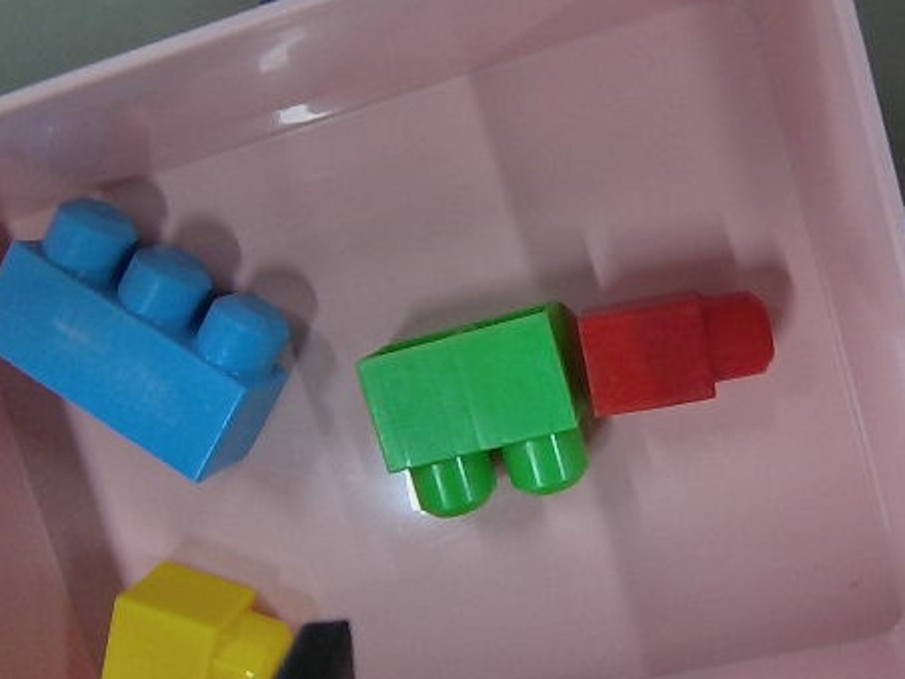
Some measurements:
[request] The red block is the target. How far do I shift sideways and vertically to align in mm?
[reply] 15 to the right, 29 up
